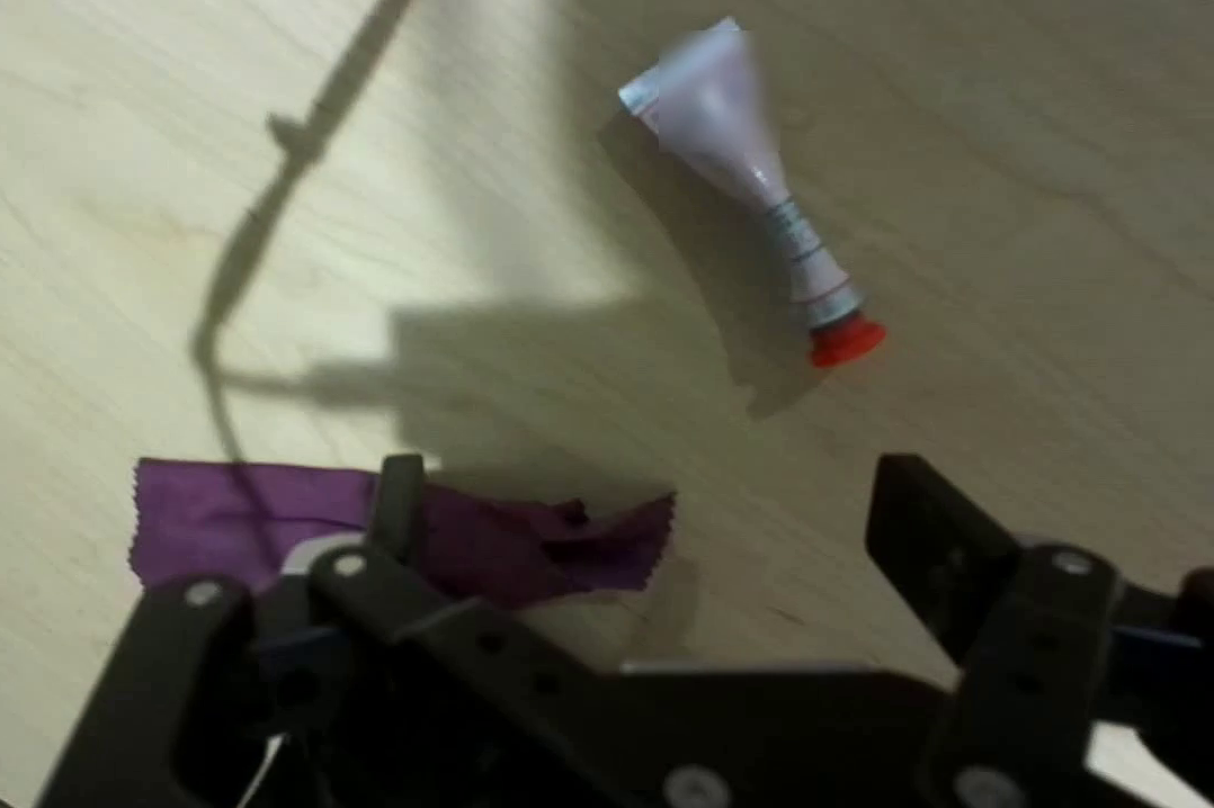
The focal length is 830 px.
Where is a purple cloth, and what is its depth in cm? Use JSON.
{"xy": [494, 550], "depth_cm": 23.3}
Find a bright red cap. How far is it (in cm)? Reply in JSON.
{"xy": [846, 340], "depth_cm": 19.1}
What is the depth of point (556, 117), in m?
0.201
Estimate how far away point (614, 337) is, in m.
0.218
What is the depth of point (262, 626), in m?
0.110
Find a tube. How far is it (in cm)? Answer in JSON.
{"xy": [756, 177], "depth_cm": 18.4}
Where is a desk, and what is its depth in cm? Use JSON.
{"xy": [53, 279], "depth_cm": 25.7}
